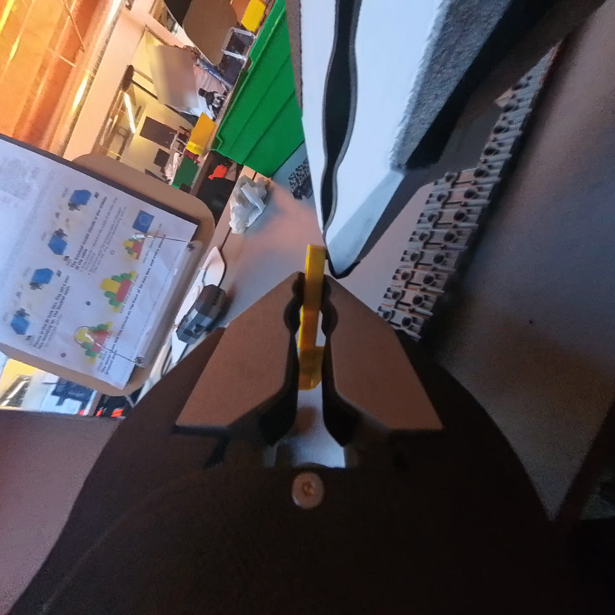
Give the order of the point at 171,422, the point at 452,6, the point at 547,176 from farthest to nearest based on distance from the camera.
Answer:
the point at 547,176
the point at 171,422
the point at 452,6

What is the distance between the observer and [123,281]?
423 mm

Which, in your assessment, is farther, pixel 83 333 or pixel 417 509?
pixel 83 333

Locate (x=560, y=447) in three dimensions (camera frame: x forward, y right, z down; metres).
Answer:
(0.088, 0.083, 0.046)

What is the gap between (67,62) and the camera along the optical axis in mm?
4736

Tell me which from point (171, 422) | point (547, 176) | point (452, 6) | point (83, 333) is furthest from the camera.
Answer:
point (83, 333)

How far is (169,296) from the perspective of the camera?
414 millimetres

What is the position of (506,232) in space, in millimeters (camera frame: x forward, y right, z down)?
(124, 92, -35)

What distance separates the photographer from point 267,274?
0.333 metres

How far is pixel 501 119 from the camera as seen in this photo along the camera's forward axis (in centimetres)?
13.7

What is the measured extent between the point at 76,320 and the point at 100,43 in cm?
715.9

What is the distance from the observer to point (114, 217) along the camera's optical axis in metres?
0.419

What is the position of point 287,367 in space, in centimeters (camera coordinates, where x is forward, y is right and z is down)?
(8.0, -0.6, 1.8)

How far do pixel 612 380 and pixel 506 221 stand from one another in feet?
0.249

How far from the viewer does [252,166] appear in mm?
443

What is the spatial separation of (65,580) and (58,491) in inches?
23.64

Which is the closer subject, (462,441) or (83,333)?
(462,441)

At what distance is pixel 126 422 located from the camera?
0.217 ft

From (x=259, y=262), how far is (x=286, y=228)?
6.3 cm

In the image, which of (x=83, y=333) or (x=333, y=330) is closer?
(x=333, y=330)

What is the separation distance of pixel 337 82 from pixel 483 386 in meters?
0.125

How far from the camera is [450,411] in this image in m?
0.068

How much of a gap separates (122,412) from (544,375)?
263.1 centimetres
